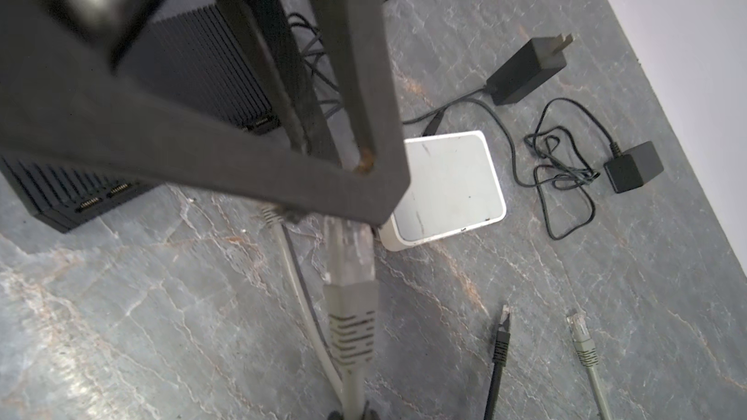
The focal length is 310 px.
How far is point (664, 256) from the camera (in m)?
0.348
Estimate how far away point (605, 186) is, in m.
0.329
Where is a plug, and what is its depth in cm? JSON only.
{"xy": [537, 61], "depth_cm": 24.5}
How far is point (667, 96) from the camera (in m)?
0.403
